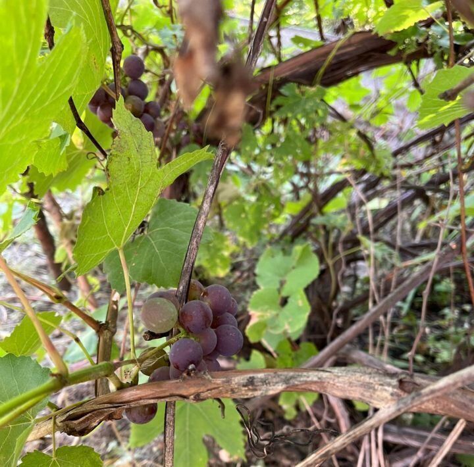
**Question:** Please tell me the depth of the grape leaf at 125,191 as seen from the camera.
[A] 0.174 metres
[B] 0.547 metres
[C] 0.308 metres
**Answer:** C

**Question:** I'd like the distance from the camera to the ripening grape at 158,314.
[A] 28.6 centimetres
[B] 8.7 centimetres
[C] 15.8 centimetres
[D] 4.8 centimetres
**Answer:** A

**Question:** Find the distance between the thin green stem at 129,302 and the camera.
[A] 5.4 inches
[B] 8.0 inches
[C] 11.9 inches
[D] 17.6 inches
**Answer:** C

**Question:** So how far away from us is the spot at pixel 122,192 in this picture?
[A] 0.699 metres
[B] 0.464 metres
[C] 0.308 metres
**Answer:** C

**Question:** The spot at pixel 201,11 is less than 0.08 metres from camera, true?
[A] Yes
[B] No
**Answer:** B

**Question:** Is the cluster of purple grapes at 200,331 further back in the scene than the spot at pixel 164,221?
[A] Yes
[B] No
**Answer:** B

